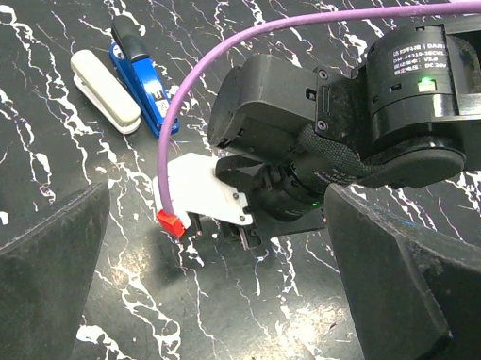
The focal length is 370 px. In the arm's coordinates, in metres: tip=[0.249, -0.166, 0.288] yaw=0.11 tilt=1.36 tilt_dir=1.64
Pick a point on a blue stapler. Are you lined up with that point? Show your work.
Blue stapler: at (130, 57)
Going straight down, the gripper lands at: (164, 283)
Gap right in the picture ≈ -0.063 m
Gap up in the picture ≈ 0.242 m
Picture right, in the arm's axes = (cos(yaw), sin(yaw)) = (cos(0.11), sin(0.11)) = (0.994, 0.110)
Picture up, in the arm's axes = (-sin(yaw), cos(yaw)) = (-0.110, 0.994)
Move = gap right × picture right + gap up × picture up = -0.063 × (0.994, 0.110) + 0.242 × (-0.110, 0.994) = (-0.089, 0.234) m
Target = tip + move = (0.249, -0.166) + (-0.089, 0.234) = (0.160, 0.068) m
Distance to move = √((-0.089)² + 0.234²) = 0.250 m
Lined up (within 0.02 m)? 0.250 ≥ 0.02, so no
